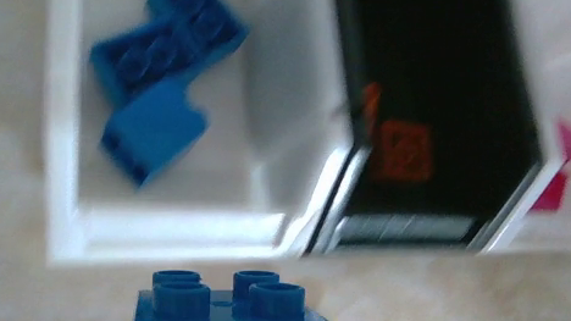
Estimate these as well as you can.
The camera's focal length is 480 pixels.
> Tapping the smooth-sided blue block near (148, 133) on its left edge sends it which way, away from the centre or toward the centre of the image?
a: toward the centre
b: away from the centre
a
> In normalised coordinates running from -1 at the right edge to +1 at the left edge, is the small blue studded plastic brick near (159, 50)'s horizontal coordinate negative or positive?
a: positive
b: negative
a
